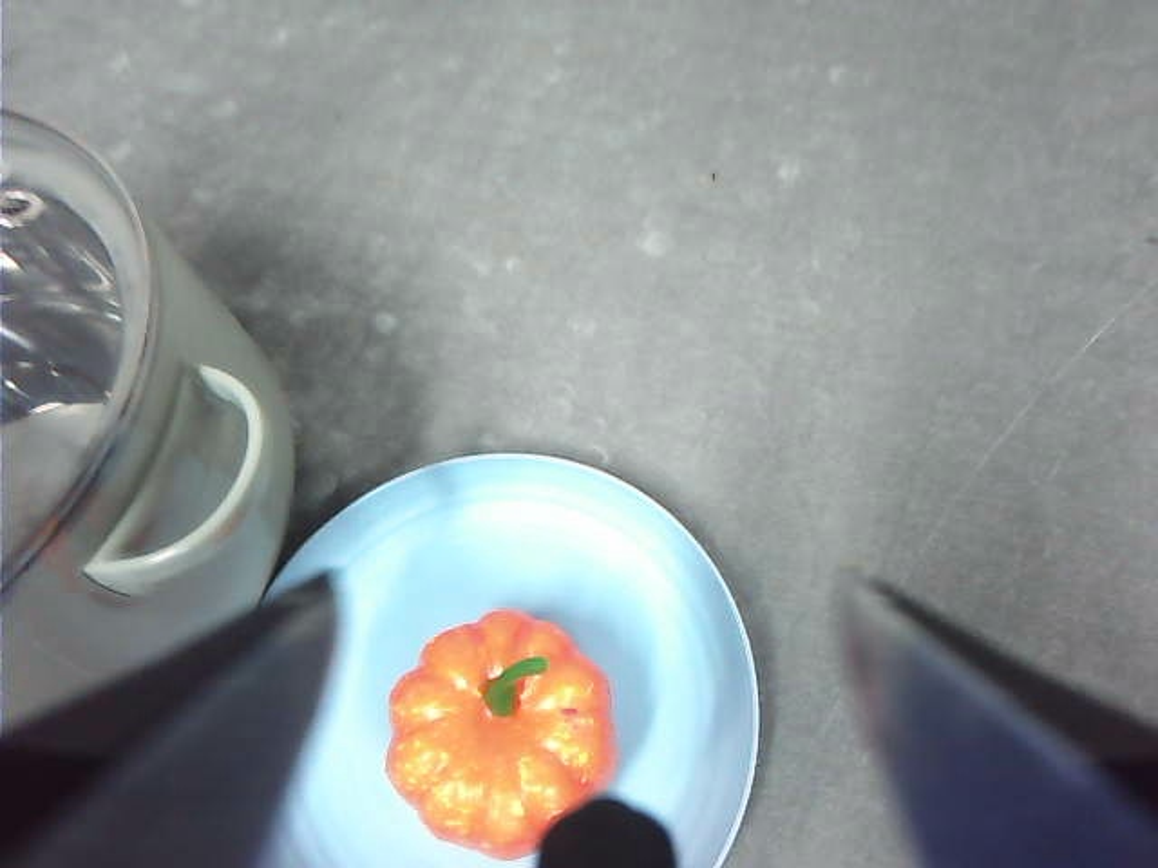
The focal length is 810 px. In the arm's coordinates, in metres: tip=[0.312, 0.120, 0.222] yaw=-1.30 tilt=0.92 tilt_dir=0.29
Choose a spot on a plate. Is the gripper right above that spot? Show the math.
Plate: pixel (464, 537)
Spot straight below the gripper: (598, 762)
Error right in the picture ≈ -0.060 m
Error up in the picture ≈ 0.098 m
Picture right, in the arm's axes = (cos(yaw), sin(yaw)) = (cos(-1.30), sin(-1.30)) = (0.267, -0.964)
Picture up, in the arm's axes = (-sin(yaw), cos(yaw)) = (0.964, 0.267)
Move = error right × picture right + error up × picture up = -0.060 × (0.267, -0.964) + 0.098 × (0.964, 0.267) = (0.078, 0.084) m
Goal = tip + move = (0.312, 0.120) + (0.078, 0.084) = (0.390, 0.204) m
Length of the move = √(0.078² + 0.084²) = 0.115 m
Lined up (within 0.02 m)? 0.115 ≥ 0.02, so no
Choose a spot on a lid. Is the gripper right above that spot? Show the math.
Lid: pixel (75, 263)
Spot straight below the gripper: (598, 762)
Error right in the picture ≈ -0.201 m
Error up in the picture ≈ 0.169 m
Picture right, in the arm's axes = (cos(yaw), sin(yaw)) = (cos(-1.30), sin(-1.30)) = (0.267, -0.964)
Picture up, in the arm's axes = (-sin(yaw), cos(yaw)) = (0.964, 0.267)
Move = error right × picture right + error up × picture up = -0.201 × (0.267, -0.964) + 0.169 × (0.964, 0.267) = (0.109, 0.239) m
Goal = tip + move = (0.312, 0.120) + (0.109, 0.239) = (0.421, 0.359) m
Length of the move = √(0.109² + 0.239²) = 0.263 m
Lined up (within 0.02 m)? 0.263 ≥ 0.02, so no
